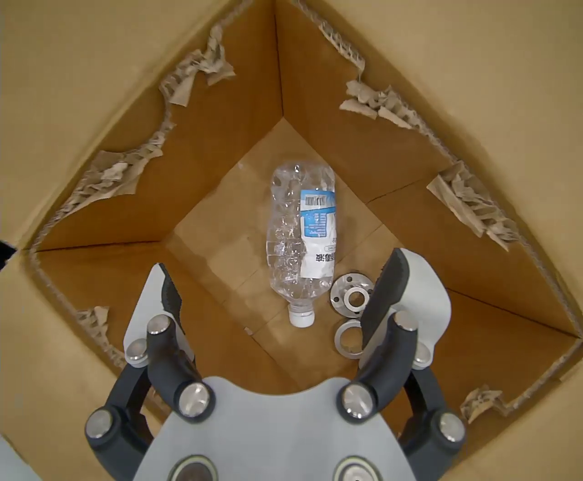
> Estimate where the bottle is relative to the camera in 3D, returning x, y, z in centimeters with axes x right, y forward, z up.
(1.3, 23.2, -0.9)
